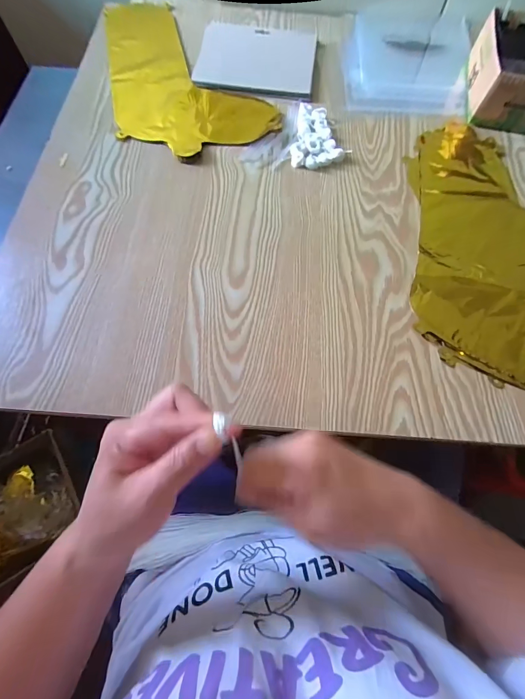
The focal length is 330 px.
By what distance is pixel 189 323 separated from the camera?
0.373m

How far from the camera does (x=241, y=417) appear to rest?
0.329m

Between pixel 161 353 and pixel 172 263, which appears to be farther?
pixel 172 263

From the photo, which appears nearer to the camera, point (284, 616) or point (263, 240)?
point (284, 616)

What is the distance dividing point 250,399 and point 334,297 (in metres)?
0.160

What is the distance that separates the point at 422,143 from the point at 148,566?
2.322 ft

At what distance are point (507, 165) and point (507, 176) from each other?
3.0 cm

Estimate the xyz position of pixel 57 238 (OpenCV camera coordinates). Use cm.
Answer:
(-26.2, -14.2, 41.8)

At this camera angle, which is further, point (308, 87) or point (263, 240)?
point (308, 87)

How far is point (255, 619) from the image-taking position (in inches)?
9.31

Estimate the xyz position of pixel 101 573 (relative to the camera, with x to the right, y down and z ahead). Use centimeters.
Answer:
(-10.7, 14.9, 21.7)

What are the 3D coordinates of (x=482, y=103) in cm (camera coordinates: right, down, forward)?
(33.5, -37.5, 49.9)

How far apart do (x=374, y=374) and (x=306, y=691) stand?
255mm

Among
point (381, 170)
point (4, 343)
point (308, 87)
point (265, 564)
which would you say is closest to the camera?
point (265, 564)

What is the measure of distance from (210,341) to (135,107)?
1.393 ft

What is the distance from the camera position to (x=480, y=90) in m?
0.502

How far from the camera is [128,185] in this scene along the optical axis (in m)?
0.460

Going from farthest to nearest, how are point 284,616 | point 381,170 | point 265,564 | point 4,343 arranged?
point 381,170
point 4,343
point 265,564
point 284,616

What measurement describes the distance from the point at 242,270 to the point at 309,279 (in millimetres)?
84

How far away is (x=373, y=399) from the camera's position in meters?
0.342

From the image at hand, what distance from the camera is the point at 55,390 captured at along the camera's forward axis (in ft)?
1.105

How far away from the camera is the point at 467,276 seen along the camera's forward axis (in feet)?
1.301

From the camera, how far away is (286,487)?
0.695 ft
